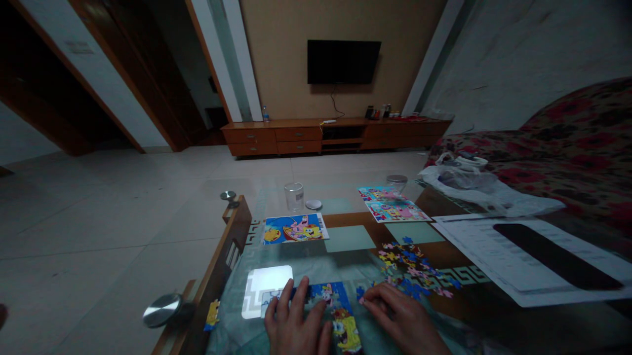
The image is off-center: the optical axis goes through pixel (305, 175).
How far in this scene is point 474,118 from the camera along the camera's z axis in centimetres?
146.6

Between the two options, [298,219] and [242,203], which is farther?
[242,203]

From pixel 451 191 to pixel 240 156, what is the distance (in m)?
1.734

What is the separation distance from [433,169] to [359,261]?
1.761 feet

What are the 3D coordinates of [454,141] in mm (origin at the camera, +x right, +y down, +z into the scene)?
(894, -272, 928)

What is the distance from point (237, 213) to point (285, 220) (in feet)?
0.836

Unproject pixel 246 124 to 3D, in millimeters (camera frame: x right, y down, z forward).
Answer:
(-671, -770, 1758)

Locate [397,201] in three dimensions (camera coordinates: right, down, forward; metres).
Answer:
(0.308, 0.116, 0.515)

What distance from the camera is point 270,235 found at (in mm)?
398

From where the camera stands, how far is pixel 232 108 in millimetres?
1640

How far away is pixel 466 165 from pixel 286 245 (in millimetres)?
680

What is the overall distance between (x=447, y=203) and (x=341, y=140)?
4.176 feet

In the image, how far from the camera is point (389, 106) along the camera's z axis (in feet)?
6.087

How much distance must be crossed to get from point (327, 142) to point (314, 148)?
0.164m

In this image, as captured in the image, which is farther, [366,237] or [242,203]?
[242,203]

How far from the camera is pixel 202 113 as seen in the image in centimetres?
253.7

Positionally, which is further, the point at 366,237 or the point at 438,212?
the point at 438,212

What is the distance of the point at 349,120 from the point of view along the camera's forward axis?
1.691 m

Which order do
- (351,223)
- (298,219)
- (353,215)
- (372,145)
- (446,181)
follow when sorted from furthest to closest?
1. (372,145)
2. (353,215)
3. (351,223)
4. (446,181)
5. (298,219)

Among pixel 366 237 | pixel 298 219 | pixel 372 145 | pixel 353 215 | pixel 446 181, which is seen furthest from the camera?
pixel 372 145

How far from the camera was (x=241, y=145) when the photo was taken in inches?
62.43

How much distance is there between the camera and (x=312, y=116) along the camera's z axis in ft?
5.844

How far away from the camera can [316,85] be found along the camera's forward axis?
160.9 centimetres
